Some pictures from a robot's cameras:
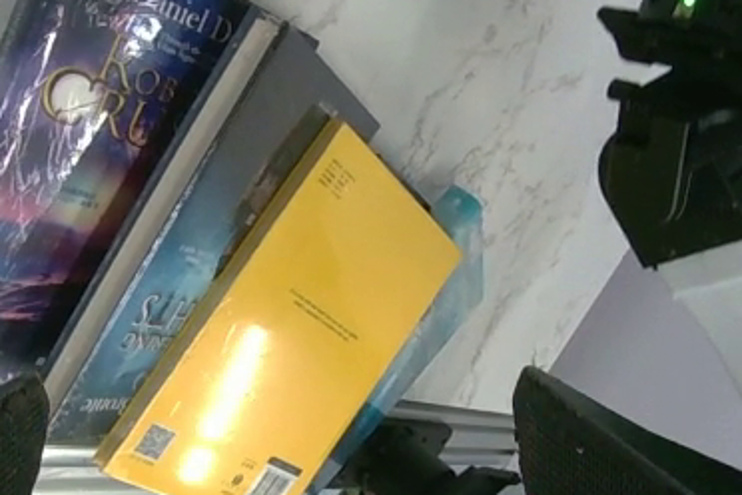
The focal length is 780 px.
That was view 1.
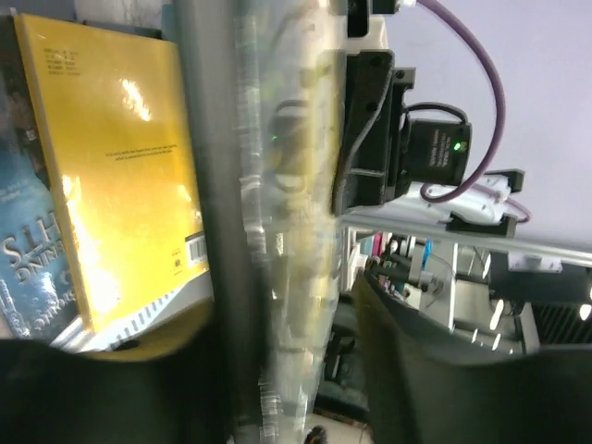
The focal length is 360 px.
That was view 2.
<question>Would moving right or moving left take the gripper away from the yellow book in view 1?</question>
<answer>right</answer>
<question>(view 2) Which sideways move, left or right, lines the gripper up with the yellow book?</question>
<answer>left</answer>
